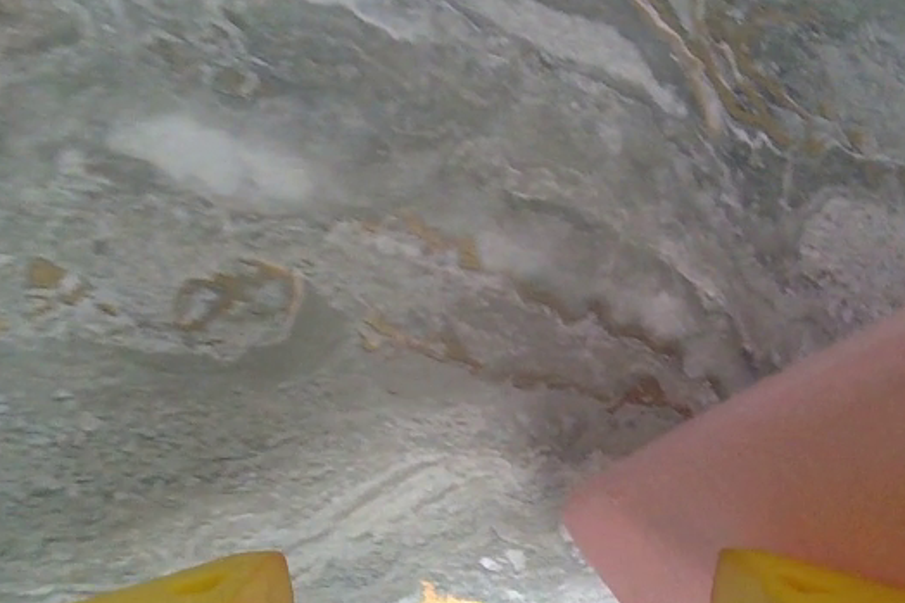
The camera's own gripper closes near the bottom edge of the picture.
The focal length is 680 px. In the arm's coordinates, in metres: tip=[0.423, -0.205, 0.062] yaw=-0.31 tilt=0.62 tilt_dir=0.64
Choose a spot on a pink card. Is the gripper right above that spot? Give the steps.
Pink card: at (879, 460)
Where the gripper would land: (416, 525)
Error right in the image ≈ 0.031 m
Error up in the image ≈ 0.021 m
Image right, in the arm's axes = (cos(yaw), sin(yaw)) = (cos(-0.31), sin(-0.31)) = (0.952, -0.305)
Image up, in the arm's axes = (-sin(yaw), cos(yaw)) = (0.305, 0.952)
Move = error right · image right + error up · image up = 0.031 · (0.952, -0.305) + 0.021 · (0.305, 0.952) = (0.036, 0.011) m
Goal = tip + move = (0.423, -0.205) + (0.036, 0.011) = (0.459, -0.194) m
Distance to move = √(0.036² + 0.011²) = 0.038 m
Lined up (within 0.02 m)? 0.038 ≥ 0.02, so no
